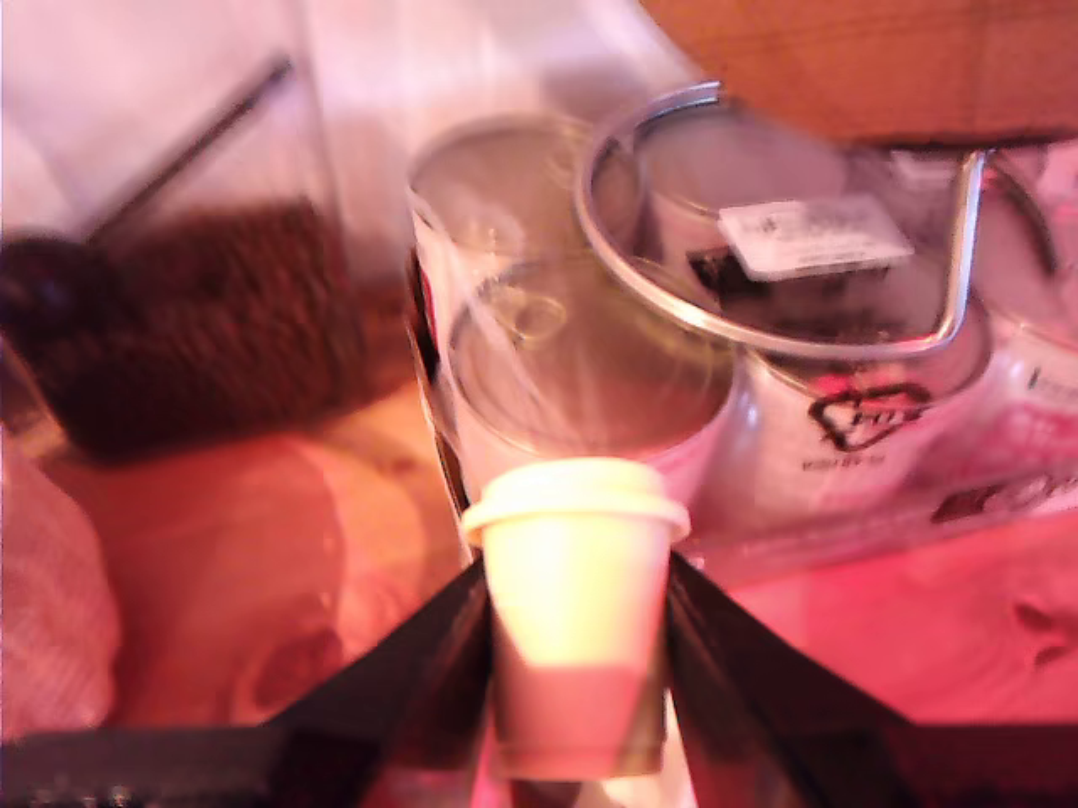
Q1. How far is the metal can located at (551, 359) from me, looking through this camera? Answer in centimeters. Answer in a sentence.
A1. I'd estimate 25.9 centimetres.

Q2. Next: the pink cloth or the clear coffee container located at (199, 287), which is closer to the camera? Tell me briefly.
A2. Looks like the pink cloth.

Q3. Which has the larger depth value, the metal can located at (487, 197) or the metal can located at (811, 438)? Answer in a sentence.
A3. The metal can located at (487, 197), it's more distant.

